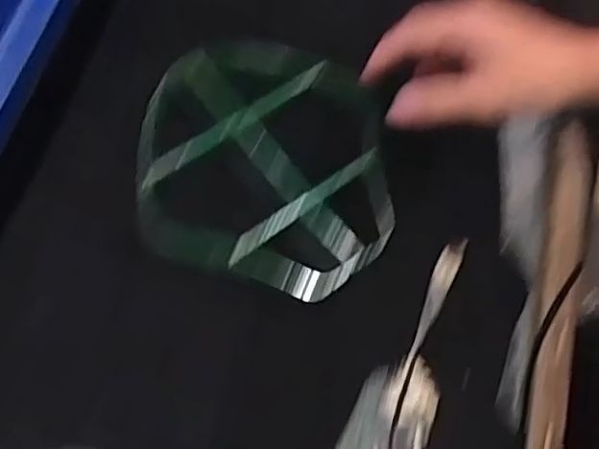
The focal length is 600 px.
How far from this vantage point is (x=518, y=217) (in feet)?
1.78

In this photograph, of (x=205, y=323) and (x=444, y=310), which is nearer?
(x=205, y=323)

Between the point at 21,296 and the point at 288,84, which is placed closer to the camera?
the point at 21,296

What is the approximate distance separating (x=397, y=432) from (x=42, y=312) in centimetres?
28.5

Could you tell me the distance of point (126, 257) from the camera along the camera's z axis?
1.498ft

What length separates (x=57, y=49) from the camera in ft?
1.60

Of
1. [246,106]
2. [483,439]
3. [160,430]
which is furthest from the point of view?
[483,439]

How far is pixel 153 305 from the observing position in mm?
455

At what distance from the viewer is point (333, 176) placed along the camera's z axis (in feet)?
1.54

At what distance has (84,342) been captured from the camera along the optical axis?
17.66 inches

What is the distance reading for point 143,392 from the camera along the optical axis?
0.44m

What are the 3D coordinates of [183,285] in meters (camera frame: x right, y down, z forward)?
(-0.088, 0.046, 0.455)

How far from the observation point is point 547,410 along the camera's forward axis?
45.9cm

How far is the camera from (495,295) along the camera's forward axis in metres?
0.51

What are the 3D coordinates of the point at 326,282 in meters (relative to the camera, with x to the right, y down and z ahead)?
(0.021, 0.044, 0.450)

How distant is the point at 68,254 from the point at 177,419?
0.486ft

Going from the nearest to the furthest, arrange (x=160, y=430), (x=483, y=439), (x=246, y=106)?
1. (x=160, y=430)
2. (x=246, y=106)
3. (x=483, y=439)

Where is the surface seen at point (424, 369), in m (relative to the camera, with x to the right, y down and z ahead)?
(0.100, 0.117, 0.479)

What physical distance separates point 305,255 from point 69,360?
19.2 centimetres

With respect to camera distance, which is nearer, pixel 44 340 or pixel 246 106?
pixel 44 340

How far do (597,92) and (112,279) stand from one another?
1.231ft

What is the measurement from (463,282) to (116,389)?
29.5 cm

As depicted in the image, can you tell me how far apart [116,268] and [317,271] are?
0.15m
